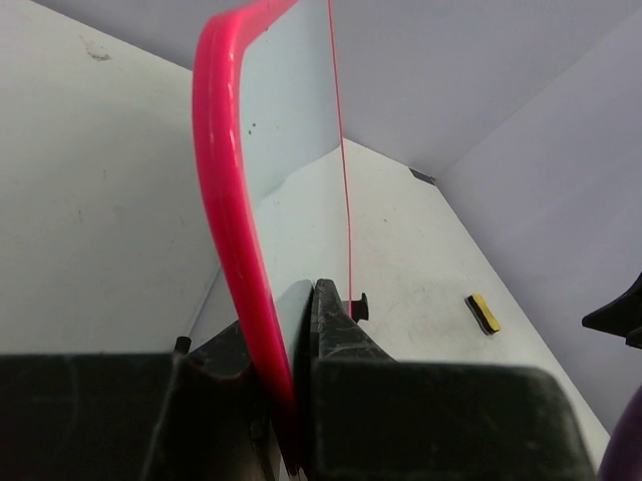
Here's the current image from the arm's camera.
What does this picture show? Your dark gripper fingers are holding a thin, flat, shiny panel with a bright pinkish-red edge above a white table, with a small yellow and black block lying further back.
What's the distance from my viewpoint to the small yellow eraser block at (483,313)? Use centimeters. 67.2 centimetres
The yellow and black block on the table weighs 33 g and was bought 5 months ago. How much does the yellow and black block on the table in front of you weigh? The yellow and black block weighs 33 g.
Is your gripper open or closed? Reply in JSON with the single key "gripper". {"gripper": "closed"}
